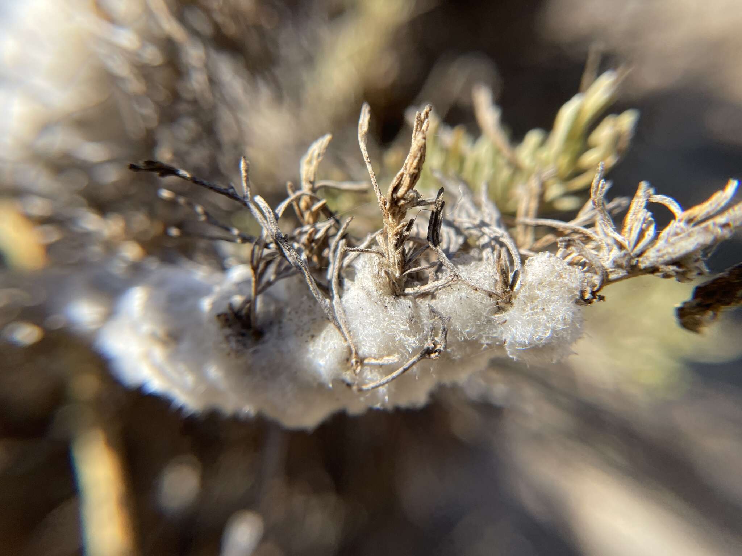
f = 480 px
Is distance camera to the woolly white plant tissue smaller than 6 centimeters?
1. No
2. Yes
2

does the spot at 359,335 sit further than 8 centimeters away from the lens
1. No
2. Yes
1

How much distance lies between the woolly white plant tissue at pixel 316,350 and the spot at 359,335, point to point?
0.4 centimeters.

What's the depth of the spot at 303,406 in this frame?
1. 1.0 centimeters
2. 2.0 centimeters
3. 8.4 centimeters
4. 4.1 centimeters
4

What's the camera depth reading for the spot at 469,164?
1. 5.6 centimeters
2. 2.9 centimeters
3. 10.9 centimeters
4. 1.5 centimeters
1

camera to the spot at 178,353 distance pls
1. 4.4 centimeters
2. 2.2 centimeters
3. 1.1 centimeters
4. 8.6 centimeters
1

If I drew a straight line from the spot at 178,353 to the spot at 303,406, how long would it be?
1.3 centimeters.

